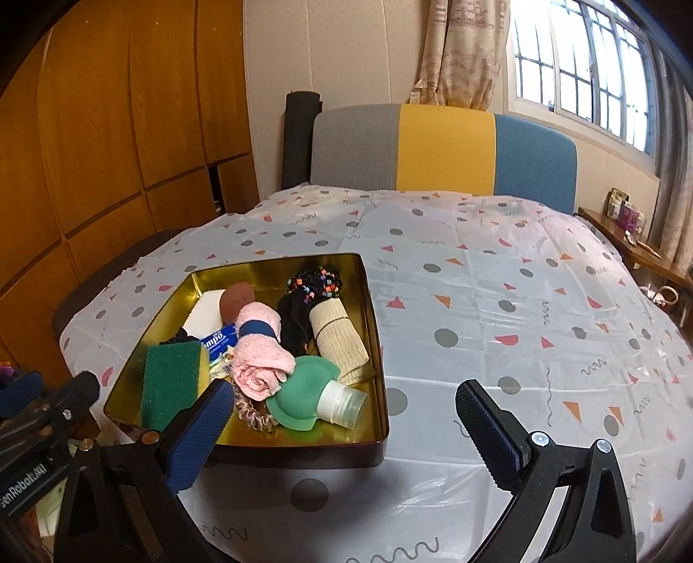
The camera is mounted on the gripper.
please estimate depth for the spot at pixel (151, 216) 818 millimeters.
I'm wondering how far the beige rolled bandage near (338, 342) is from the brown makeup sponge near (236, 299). 146 millimeters.
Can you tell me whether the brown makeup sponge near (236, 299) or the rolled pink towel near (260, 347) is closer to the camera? The rolled pink towel.
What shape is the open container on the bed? It is rectangular with rounded corners.
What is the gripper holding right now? Nothing, its jaws are open
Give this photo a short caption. Assorted household items on a patterned bed
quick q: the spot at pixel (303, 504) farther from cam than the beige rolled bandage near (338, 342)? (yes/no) No.
